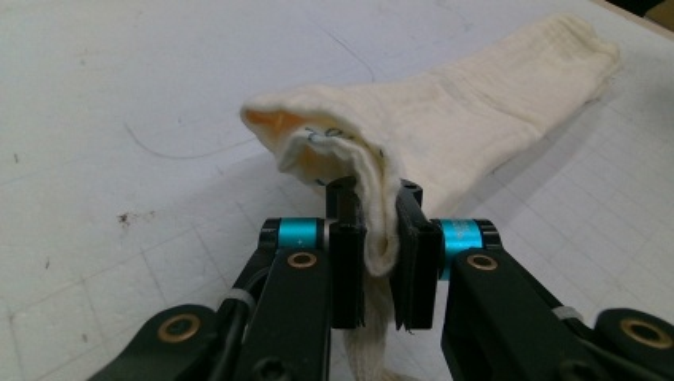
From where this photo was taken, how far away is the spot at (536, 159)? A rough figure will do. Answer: Judging by eye, the spot at (536, 159) is 0.20 m from the camera.
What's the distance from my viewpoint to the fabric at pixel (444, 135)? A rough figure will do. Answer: The camera depth at the fabric at pixel (444, 135) is 0.17 m.
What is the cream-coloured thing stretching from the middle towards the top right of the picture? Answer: A piece of knitted fabric, like a sock
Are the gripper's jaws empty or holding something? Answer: Holding something
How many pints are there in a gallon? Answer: Eight pints
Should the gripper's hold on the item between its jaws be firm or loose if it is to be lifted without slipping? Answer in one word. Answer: Firm
